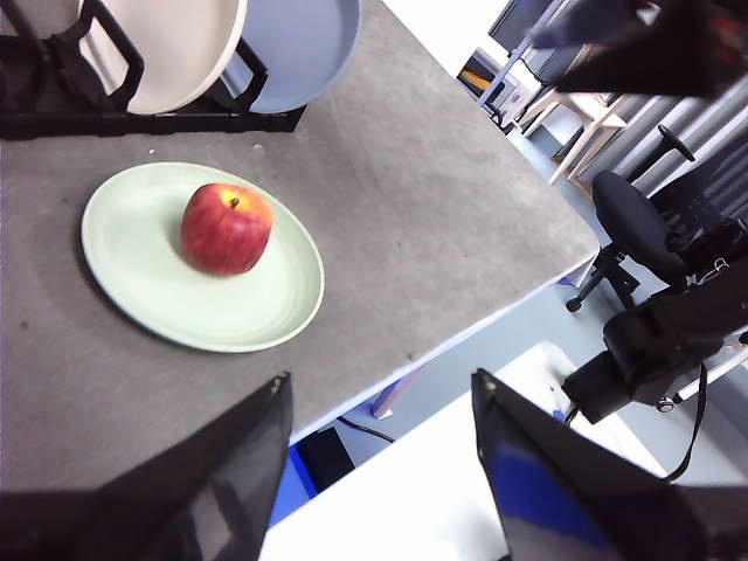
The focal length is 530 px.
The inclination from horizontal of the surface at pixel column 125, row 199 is 34 deg.
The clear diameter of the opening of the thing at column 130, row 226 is 18.9 cm.
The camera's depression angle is 39 deg.
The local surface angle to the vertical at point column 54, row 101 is 84 deg.
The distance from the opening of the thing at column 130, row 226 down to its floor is 2.1 cm.
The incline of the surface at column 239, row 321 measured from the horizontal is 2 deg.
